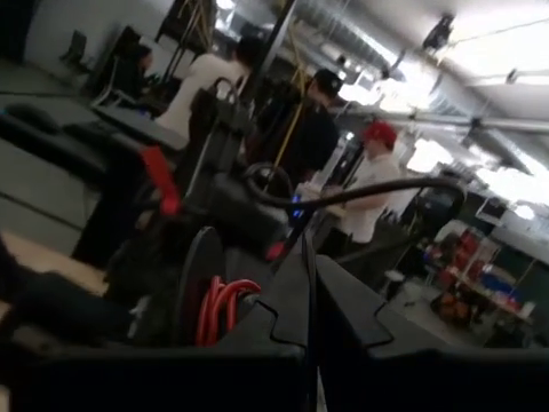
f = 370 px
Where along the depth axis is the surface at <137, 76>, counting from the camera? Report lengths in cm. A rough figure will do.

428

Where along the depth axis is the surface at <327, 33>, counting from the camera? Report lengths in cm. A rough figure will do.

456

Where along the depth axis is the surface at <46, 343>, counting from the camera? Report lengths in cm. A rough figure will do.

17

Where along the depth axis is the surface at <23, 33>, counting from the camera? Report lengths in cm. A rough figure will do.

474

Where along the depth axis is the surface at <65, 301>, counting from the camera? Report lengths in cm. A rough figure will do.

18

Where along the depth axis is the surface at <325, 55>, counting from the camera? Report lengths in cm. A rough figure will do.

475

